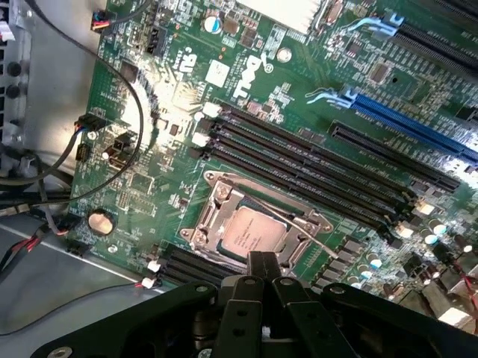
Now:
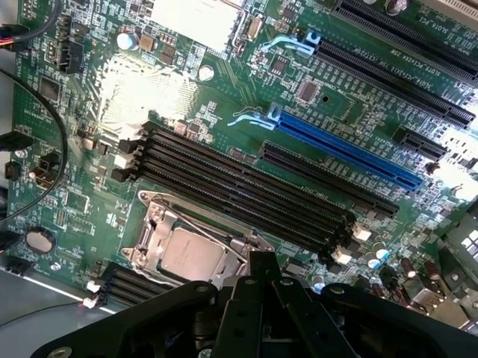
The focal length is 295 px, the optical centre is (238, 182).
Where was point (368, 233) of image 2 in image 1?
[432, 207]
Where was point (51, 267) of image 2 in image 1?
[109, 249]
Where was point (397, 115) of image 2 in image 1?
[462, 94]
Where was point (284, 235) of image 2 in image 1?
[344, 212]
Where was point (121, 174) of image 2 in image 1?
[198, 151]
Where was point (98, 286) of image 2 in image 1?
[158, 266]
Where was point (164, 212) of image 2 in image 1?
[230, 192]
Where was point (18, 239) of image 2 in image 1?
[79, 222]
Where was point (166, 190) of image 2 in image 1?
[232, 170]
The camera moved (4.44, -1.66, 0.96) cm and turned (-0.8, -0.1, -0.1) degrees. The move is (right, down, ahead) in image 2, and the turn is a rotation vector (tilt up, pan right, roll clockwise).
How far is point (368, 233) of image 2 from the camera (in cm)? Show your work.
In image 1: (432, 207)
Lens distortion: small
Corrected for the turn = (432, 207) rotated by (0.8, 0.1, 0.1) degrees = (432, 203)
Disparity in x = 432 - 368 = 64 px
Pixels from centre = 432 - 238 = 194 px
Depth = (focal length · move right - pixels from centre · move ahead) / disparity = (295 · 4.44 - 194 · 0.96) / 64 = (1309.8 - 186.24) / 64 = 1123.56 / 64 = 17.6 cm
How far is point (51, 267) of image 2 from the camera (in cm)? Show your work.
In image 1: (109, 249)
Lens distortion: small
Corrected for the turn = (109, 249) rotated by (0.8, 0.1, 0.1) degrees = (110, 244)
Disparity in x = 110 - 51 = 59 px
Pixels from centre = 110 - 238 = -128 px
Depth = (focal length · move right - pixels from centre · move ahead) / disparity = (295 · 4.44 - (-128) · 0.96) / 59 = (1309.8 - (-122.88)) / 59 = 1432.68 / 59 = 24.3 cm
